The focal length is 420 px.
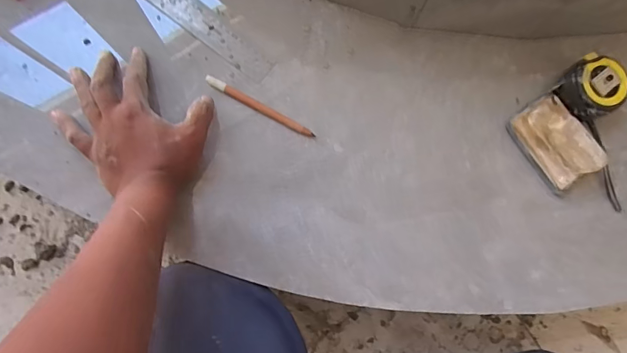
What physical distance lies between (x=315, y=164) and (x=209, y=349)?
0.214 meters

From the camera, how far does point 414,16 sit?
0.476 meters

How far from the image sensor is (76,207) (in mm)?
441

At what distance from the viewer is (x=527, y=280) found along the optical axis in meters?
0.474

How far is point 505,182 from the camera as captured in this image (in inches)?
19.27

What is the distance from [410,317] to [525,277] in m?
0.218

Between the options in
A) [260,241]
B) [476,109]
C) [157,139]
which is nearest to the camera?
[157,139]

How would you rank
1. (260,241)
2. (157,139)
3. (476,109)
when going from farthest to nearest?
(476,109) > (260,241) > (157,139)

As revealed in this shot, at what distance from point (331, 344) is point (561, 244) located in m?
0.345

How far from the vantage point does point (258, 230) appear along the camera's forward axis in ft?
1.484

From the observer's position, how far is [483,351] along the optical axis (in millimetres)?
645

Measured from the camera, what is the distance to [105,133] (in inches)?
16.51

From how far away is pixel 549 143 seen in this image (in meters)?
0.478

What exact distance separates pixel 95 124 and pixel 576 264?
1.804ft

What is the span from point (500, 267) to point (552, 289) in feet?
0.223

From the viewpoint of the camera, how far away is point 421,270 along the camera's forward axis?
1.517 feet

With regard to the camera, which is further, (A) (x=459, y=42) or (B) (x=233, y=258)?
(A) (x=459, y=42)

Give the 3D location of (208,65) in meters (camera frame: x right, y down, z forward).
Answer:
(-0.117, -0.124, 0.470)

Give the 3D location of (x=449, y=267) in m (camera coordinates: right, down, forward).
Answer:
(0.153, 0.103, 0.468)

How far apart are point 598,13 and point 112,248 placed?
56.1cm

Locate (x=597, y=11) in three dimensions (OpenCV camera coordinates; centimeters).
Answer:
(32.7, -18.9, 47.8)

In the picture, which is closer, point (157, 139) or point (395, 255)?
point (157, 139)

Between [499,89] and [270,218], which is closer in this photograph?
[270,218]
